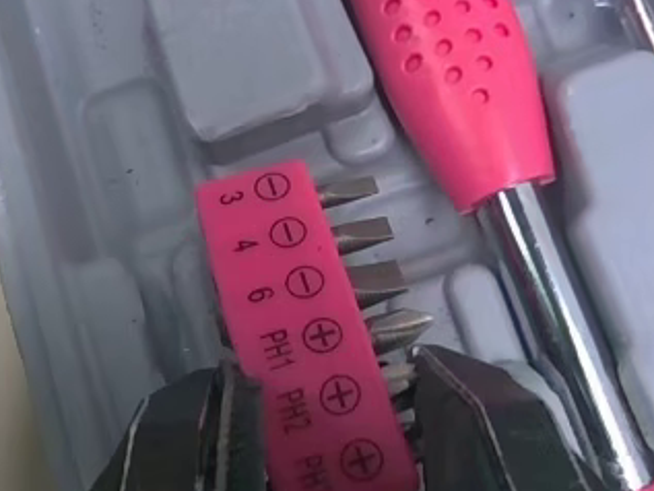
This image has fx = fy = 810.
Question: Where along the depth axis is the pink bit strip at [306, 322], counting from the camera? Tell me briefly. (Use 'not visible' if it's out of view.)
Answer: Looks like 9.9 cm.

